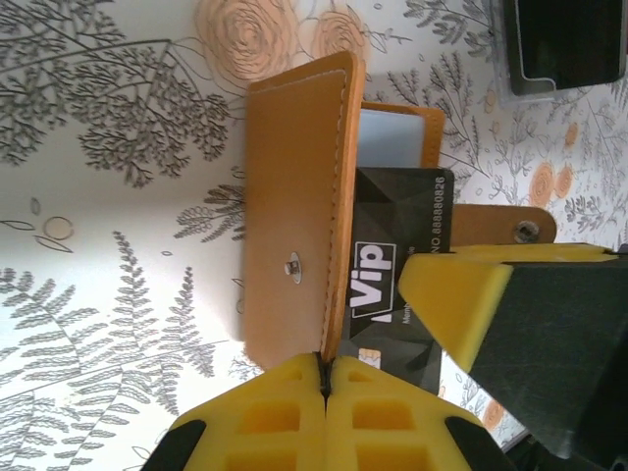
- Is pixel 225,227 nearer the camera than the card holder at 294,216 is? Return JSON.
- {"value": false}
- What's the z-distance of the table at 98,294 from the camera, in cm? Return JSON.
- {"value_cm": 12.6}
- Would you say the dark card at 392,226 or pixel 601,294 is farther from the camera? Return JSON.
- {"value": "dark card at 392,226"}
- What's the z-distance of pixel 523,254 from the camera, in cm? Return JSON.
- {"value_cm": 12.3}
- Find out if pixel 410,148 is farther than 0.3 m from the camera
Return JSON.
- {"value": false}
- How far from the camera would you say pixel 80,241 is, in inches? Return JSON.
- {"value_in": 4.7}
